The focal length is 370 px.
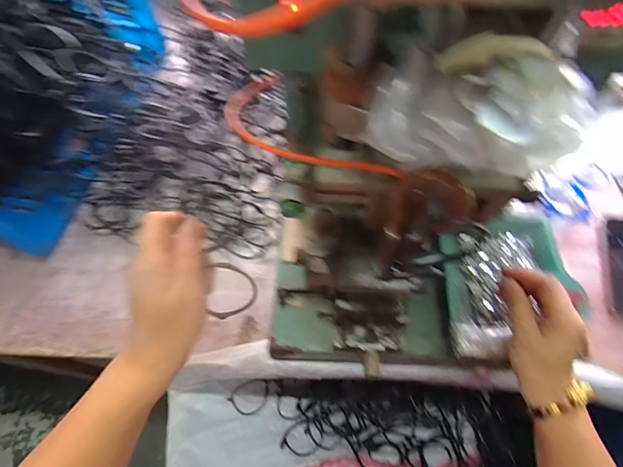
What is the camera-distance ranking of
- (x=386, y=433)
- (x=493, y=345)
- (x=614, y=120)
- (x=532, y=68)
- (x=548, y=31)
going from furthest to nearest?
(x=614, y=120)
(x=386, y=433)
(x=493, y=345)
(x=548, y=31)
(x=532, y=68)

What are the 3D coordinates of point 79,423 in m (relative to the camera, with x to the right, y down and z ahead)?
(-0.174, 0.144, 0.278)

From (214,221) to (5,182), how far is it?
26.5 cm

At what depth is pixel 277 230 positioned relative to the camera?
55.5 cm

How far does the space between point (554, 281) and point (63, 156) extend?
664mm

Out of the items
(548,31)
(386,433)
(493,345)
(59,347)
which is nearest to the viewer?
(548,31)

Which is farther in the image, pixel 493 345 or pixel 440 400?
pixel 440 400

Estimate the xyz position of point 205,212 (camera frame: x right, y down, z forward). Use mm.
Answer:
(-162, -30, 571)

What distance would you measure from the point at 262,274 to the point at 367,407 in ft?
0.906

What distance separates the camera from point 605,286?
0.500m

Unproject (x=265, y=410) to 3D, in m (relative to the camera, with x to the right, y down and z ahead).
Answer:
(-0.073, 0.286, 0.583)

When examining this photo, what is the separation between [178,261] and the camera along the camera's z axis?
296mm

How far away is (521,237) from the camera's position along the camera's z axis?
0.480 meters

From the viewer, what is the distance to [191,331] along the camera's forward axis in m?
0.288

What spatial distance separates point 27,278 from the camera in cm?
54.0

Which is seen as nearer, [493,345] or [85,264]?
[493,345]

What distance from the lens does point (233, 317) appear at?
489 millimetres

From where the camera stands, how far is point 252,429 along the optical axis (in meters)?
0.561

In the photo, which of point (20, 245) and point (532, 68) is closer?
point (532, 68)

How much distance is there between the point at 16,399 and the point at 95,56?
4.035 feet

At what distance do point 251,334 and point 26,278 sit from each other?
0.342m

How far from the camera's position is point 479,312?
426mm

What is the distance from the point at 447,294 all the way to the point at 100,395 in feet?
1.167
